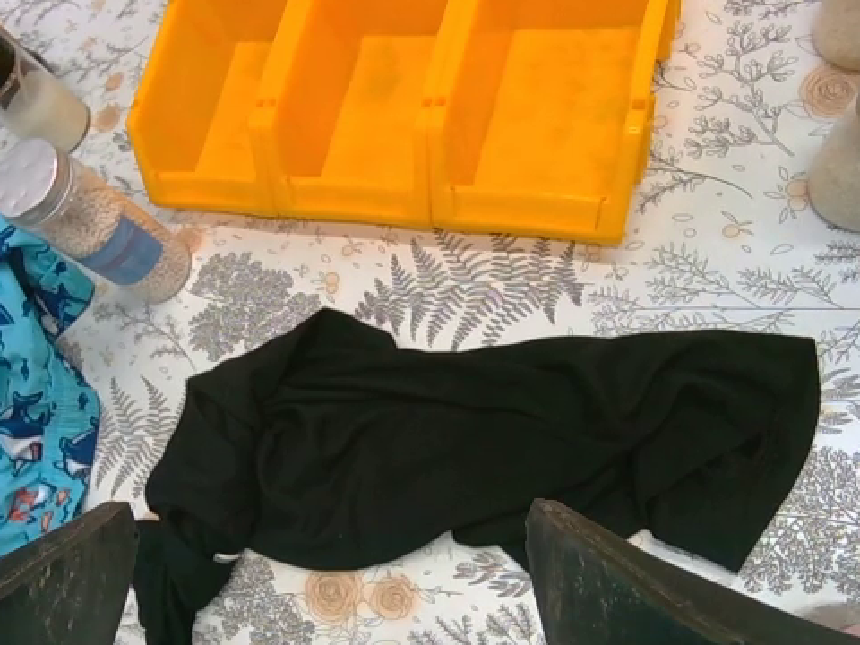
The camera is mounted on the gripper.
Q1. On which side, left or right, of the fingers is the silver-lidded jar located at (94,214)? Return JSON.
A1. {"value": "left"}

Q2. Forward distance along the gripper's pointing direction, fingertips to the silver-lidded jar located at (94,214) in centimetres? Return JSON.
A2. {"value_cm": 33.2}

